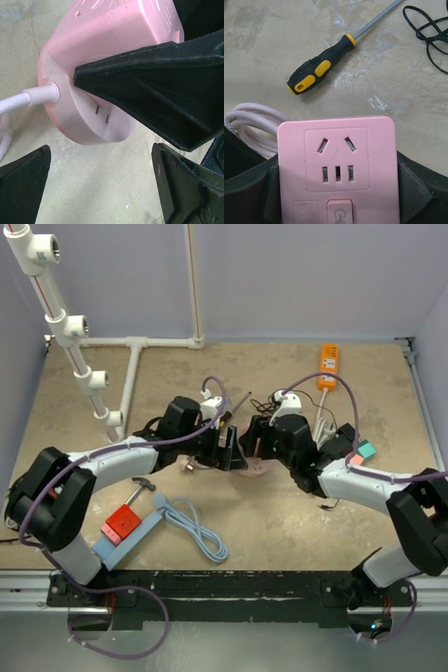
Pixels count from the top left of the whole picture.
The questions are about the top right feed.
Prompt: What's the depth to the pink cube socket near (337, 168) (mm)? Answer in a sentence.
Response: The pink cube socket near (337, 168) has a depth from the camera of 98 mm.

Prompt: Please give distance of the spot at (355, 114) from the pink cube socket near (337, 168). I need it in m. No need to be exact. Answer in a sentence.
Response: The distance of the spot at (355, 114) from the pink cube socket near (337, 168) is about 0.15 m.

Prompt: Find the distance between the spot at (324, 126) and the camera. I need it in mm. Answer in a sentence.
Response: The distance from the camera to the spot at (324, 126) is 99 mm.

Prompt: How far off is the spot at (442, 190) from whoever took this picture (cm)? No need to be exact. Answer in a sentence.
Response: The spot at (442, 190) has a depth from the camera of 6 cm.

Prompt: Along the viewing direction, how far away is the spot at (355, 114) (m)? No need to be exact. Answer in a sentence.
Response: Measured from the camera, the spot at (355, 114) is 0.24 m away.

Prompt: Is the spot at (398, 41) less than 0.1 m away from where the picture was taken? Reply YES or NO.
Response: NO

